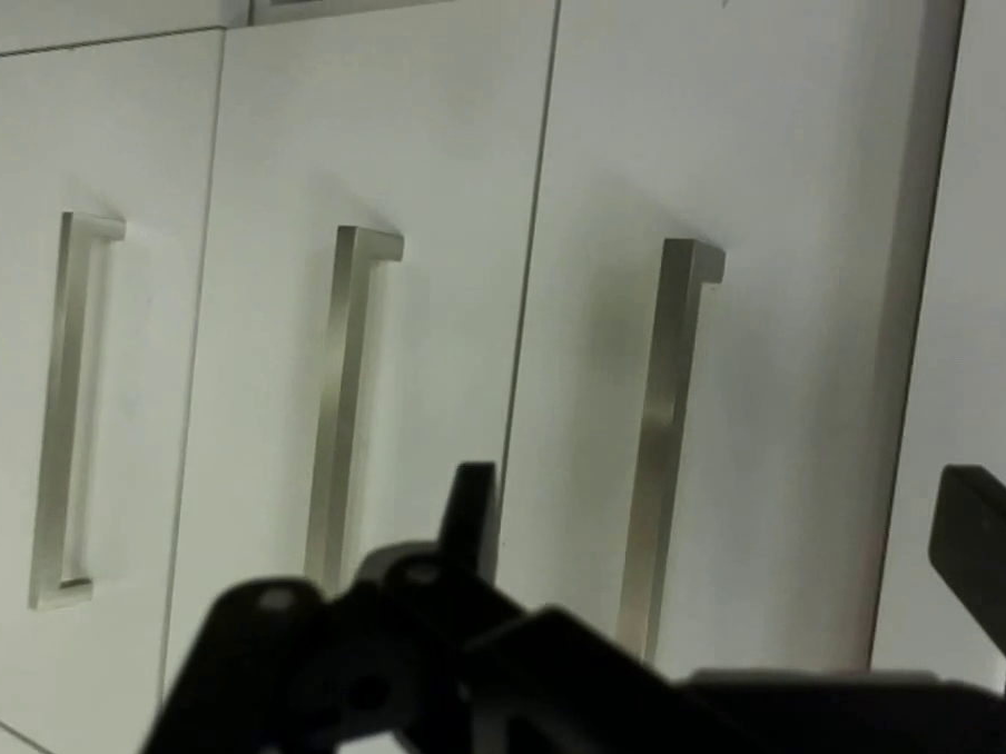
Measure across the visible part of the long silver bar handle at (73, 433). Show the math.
Real span ≈ 25.3 cm
Endpoints: (57, 606), (94, 216)
Apparent span = √((94 − 57)² + (606 − 216)²) = 392 px
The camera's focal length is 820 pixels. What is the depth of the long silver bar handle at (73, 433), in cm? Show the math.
Distance from the camera = focal length × real span ÷ apparent span = 820 × 25.3 ÷ 392 = 52.9 cm
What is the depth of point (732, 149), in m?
0.318
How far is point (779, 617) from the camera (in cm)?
30.1
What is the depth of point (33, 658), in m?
0.584
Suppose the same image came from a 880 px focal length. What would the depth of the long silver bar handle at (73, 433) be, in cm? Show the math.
Distance from the camera = focal length × real span ÷ apparent span = 880 × 25.3 ÷ 392 = 56.8 cm
